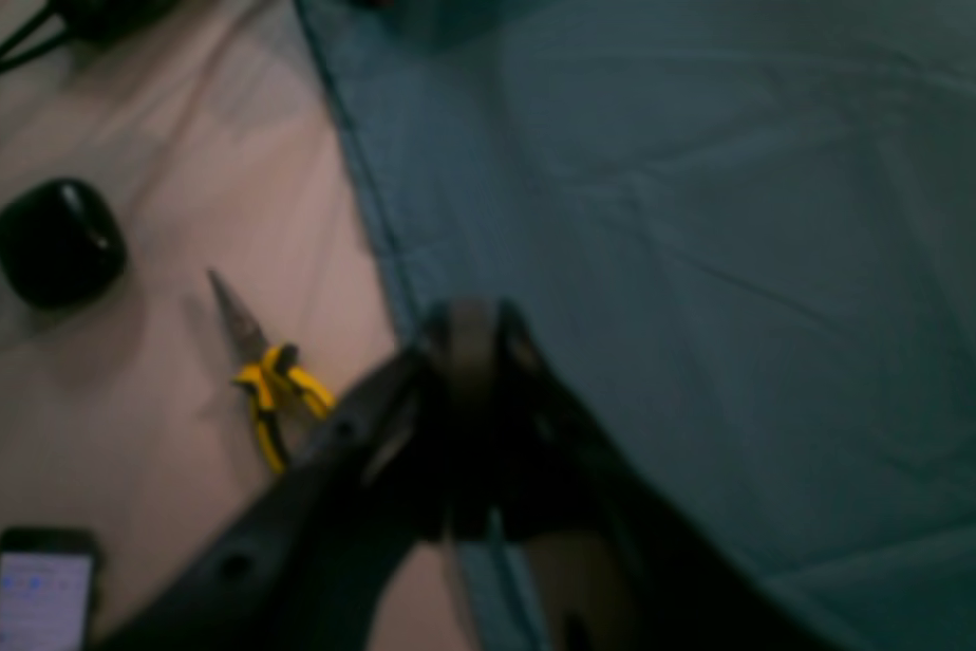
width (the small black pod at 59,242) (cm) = 7.6
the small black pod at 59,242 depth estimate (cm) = 37.5
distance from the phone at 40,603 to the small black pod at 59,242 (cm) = 24.1
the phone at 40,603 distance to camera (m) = 0.380
